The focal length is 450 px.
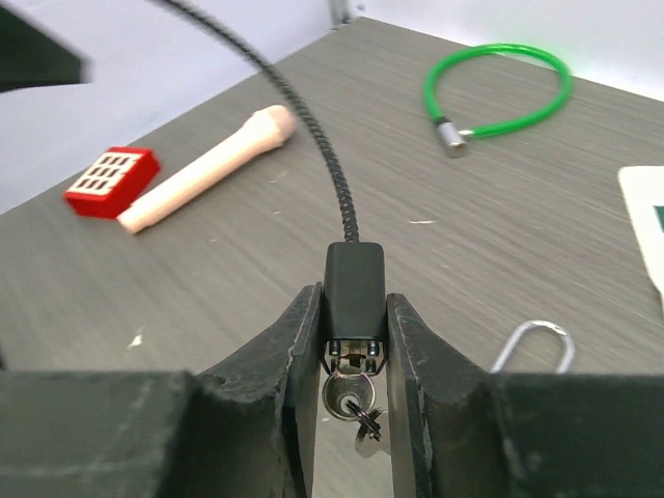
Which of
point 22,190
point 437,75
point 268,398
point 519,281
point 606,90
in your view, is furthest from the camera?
point 22,190

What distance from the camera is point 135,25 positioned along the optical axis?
0.658 meters

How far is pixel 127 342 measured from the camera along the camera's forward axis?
423mm

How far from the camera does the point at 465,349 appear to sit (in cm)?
35.2

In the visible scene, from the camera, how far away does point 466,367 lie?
8.3 centimetres

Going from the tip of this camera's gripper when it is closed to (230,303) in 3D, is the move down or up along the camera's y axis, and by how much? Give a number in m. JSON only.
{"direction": "down", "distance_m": 0.034}

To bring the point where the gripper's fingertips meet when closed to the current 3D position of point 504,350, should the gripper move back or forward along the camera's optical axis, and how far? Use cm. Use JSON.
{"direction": "forward", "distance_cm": 19.3}

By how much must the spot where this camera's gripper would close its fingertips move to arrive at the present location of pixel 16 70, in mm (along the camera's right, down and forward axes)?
(-158, -103, 74)

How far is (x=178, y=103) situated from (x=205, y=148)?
0.196 m

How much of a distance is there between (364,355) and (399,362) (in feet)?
0.094

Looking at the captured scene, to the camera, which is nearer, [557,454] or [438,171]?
[557,454]

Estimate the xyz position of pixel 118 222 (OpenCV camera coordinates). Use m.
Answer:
(-0.248, -0.031, 0.542)

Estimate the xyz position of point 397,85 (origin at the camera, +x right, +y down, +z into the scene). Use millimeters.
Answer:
(94, -232, 631)

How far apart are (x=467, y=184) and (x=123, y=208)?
398 mm

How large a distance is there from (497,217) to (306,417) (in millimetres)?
381

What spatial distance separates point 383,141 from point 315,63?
0.249 m

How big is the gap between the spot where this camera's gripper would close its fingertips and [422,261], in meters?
0.279

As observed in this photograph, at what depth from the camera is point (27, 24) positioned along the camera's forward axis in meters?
0.231

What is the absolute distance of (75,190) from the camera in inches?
21.40

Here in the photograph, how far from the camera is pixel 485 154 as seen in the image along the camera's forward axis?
501 millimetres

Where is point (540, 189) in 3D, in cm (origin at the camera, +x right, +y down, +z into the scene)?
(21.6, -6.2, 44.9)

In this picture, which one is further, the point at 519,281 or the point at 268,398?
the point at 519,281

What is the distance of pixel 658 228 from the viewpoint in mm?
386

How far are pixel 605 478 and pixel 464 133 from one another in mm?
524

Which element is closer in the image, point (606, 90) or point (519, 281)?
point (519, 281)

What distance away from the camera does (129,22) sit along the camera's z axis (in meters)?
0.651

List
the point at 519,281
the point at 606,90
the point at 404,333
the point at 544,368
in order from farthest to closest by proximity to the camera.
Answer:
the point at 606,90 → the point at 519,281 → the point at 544,368 → the point at 404,333
